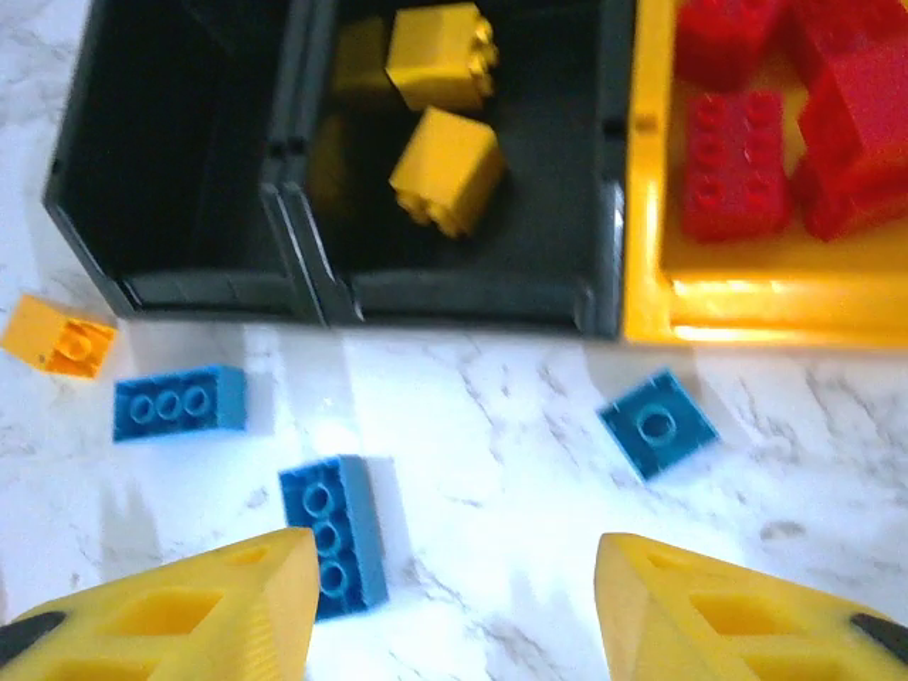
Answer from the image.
- If a robot misplaced the small yellow lego at (54, 341) onto the blue lego at (327, 493)'s location, which direction in the image fixes it, left or right?
- left
- Suppose the image is rotated so its right edge becomes the top edge. Would the small yellow lego at (54, 341) be above or below the blue lego at (327, 493)?
- below
- Relative to the yellow bin at (796, 290), is steering to the left a move toward or away from it?
- away from
- If objects were handed over in order from the top of the image to the bottom, which of the small yellow lego at (54, 341) or the blue lego at (327, 493) would be handed over first?
- the small yellow lego
